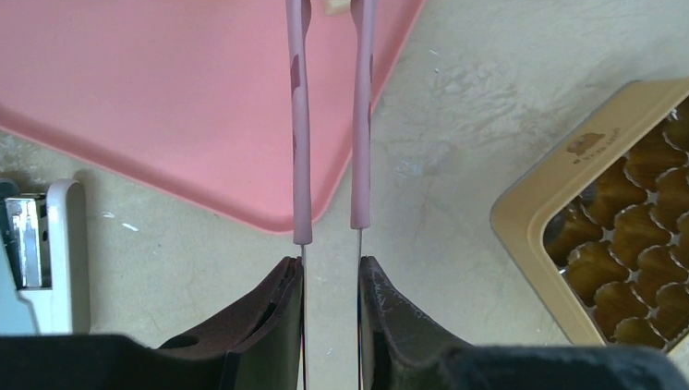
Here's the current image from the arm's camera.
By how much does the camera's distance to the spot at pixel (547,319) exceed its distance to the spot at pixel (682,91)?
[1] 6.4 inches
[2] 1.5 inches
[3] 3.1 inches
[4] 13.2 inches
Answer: 3
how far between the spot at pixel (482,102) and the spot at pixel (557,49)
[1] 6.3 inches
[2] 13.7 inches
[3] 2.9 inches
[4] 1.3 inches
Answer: 3
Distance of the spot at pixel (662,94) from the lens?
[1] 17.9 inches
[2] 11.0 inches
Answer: 2
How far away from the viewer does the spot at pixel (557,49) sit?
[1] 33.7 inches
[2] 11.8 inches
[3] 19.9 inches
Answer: 2
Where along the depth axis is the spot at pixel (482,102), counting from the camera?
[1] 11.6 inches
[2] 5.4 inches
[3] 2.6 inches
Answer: 1
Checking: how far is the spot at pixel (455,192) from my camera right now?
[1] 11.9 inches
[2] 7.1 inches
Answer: 1
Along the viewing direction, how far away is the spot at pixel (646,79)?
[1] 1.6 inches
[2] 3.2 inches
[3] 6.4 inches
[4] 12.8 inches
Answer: 4
